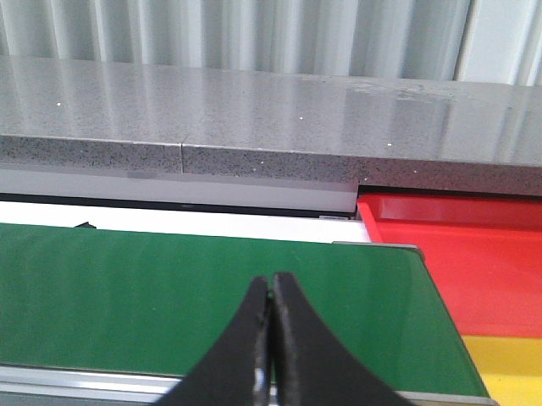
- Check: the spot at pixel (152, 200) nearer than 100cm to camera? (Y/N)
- Y
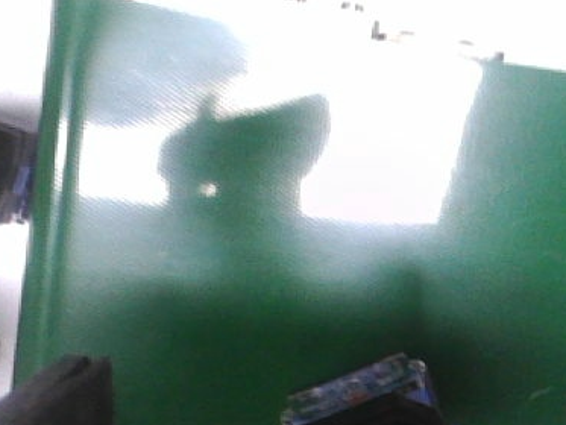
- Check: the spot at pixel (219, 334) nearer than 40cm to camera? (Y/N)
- Y
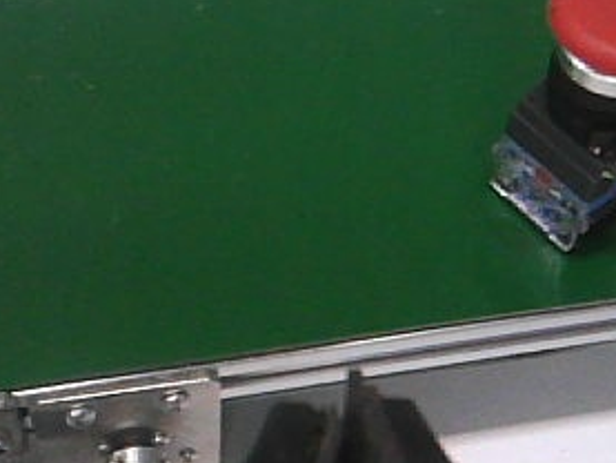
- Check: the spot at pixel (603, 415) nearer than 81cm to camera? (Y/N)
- Y
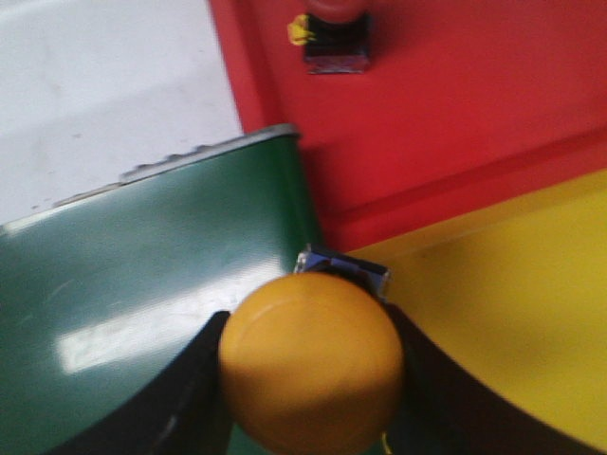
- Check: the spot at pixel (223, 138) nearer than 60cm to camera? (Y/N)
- Y
